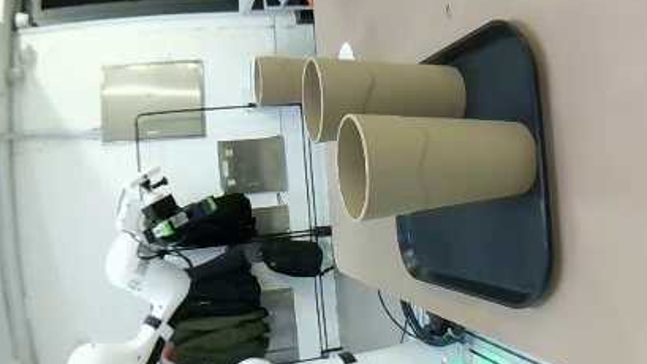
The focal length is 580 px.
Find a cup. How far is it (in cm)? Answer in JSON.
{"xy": [402, 165], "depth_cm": 42.8}
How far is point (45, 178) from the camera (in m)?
3.656
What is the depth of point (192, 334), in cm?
378.5
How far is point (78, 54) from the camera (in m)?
3.689
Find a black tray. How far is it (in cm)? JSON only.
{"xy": [486, 249], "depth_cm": 58.4}
